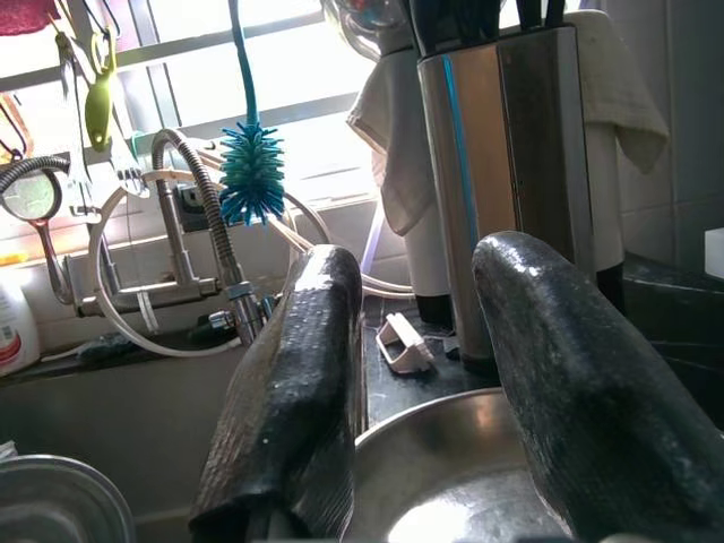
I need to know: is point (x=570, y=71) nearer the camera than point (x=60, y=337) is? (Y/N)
Y
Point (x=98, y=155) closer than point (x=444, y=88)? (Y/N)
N
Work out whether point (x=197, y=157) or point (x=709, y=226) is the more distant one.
Point (x=709, y=226)
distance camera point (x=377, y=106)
40.6 centimeters
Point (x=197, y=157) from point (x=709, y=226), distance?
57.0 centimeters
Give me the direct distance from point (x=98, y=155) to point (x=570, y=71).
50.1 centimeters
